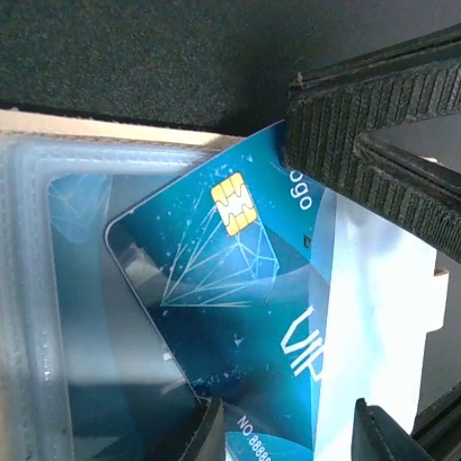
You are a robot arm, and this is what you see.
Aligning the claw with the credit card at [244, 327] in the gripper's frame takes 1.0 centimetres left and 1.8 centimetres up.
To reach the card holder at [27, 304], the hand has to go left.
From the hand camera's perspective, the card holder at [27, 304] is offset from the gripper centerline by 3.7 centimetres up.
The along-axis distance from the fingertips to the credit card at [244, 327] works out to 1.2 centimetres.
